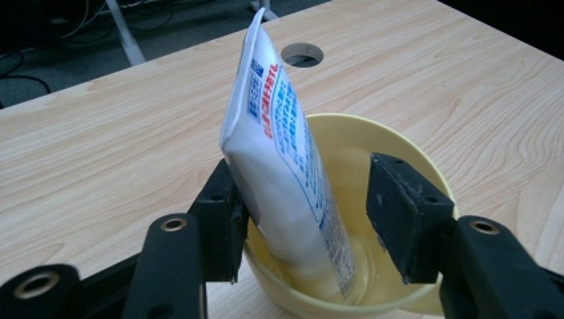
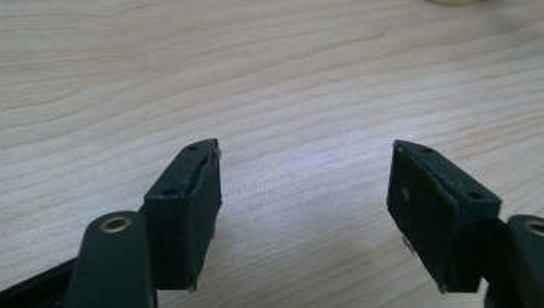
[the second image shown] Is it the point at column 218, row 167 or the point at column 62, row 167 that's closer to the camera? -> The point at column 218, row 167
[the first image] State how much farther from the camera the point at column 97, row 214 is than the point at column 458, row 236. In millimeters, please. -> Approx. 147 mm
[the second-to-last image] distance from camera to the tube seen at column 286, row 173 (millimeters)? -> Approx. 73 mm
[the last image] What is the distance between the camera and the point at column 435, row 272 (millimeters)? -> Approx. 78 mm
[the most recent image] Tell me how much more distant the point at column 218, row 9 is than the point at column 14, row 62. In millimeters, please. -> Approx. 34 mm
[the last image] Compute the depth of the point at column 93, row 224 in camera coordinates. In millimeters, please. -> Approx. 66 mm
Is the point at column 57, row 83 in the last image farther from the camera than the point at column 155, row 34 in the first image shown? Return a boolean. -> False
